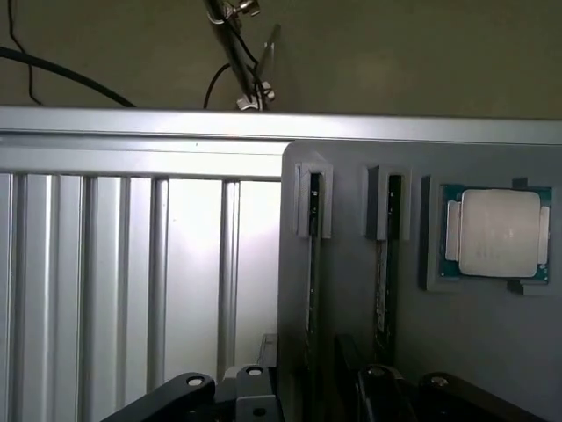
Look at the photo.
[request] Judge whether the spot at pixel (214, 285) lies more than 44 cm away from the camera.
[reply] no
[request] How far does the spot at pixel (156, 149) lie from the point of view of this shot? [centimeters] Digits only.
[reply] 19.1
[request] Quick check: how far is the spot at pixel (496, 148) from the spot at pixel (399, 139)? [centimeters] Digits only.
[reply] 5.1
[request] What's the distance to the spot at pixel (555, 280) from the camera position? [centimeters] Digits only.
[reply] 17.0
